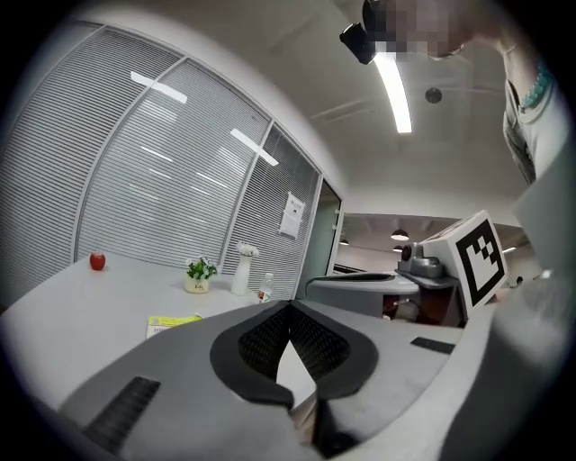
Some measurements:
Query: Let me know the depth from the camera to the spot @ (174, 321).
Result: 0.30 meters
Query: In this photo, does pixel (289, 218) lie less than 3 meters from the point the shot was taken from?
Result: Yes
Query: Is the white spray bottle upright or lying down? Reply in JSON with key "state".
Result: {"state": "upright"}
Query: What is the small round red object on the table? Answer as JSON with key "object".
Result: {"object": "apple"}
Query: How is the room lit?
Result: Brightly, by ceiling lights
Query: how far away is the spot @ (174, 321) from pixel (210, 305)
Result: 0.21 meters
